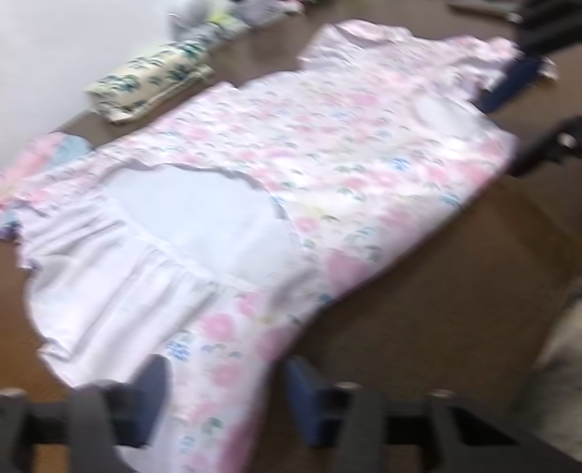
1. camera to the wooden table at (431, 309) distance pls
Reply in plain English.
Estimated at 8.0 inches.
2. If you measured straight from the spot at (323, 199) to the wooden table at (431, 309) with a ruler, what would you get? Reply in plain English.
That's roughly 4.3 inches.
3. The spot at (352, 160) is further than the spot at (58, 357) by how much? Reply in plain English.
Something like 3.4 inches.
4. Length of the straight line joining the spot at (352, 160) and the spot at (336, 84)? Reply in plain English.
It's about 6.9 inches.
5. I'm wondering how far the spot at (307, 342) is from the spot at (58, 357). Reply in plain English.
They're about 5.9 inches apart.
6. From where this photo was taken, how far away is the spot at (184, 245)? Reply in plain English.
Approximately 11.2 inches.
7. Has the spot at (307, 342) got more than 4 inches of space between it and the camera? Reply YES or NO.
YES
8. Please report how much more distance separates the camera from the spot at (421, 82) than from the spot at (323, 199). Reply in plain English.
The gap is 4.5 inches.
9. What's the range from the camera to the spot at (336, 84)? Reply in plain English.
Close to 17.6 inches.
